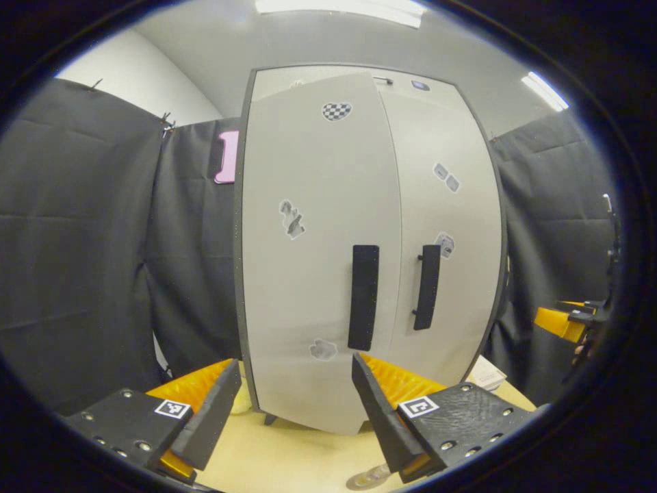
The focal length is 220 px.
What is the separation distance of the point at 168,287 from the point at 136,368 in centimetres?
49.3

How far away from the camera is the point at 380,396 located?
8.9 cm

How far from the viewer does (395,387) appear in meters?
0.098

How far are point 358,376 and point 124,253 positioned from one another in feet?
3.360

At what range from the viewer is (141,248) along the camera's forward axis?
2.429ft

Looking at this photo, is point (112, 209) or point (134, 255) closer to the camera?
point (112, 209)

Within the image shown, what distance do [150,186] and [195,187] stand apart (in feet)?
0.878

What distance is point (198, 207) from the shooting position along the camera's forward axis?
0.861 meters

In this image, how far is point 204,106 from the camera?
1.625 m

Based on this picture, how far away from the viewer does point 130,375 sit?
18.60 inches

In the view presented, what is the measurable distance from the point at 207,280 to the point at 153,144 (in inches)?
35.60

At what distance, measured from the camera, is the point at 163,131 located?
2.705 feet

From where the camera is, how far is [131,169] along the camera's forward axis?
653mm

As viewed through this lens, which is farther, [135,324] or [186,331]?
[186,331]

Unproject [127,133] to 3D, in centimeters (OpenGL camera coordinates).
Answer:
(-92.1, 64.8, -56.7)

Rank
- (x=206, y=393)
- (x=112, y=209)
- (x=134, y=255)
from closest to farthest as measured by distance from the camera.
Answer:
(x=206, y=393) < (x=112, y=209) < (x=134, y=255)

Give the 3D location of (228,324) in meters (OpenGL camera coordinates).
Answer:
(-0.440, -0.403, -0.854)
